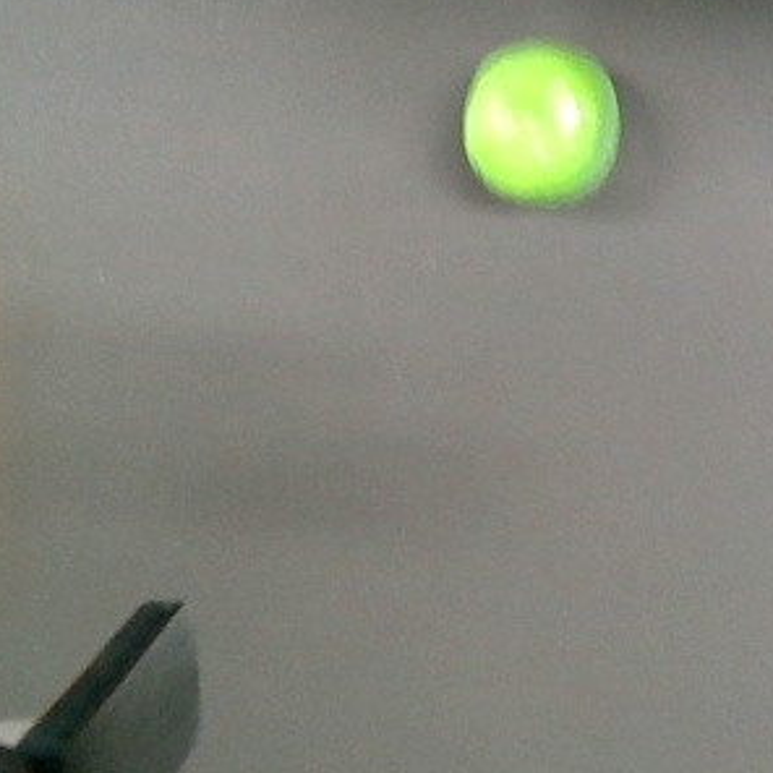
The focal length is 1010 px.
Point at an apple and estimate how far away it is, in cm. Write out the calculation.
Position in the image: (541, 126)
Endpoints: (541, 40), (541, 207)
Apparent size = 207 - 40 = 167 px
Actual size ≈ 7.4 cm
Depth = focal length * actual size / apparent size = 1010 * 7.4 / 167 = 44.8 cm
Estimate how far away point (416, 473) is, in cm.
53.3
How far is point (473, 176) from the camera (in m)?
0.51
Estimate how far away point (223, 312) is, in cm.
52.4
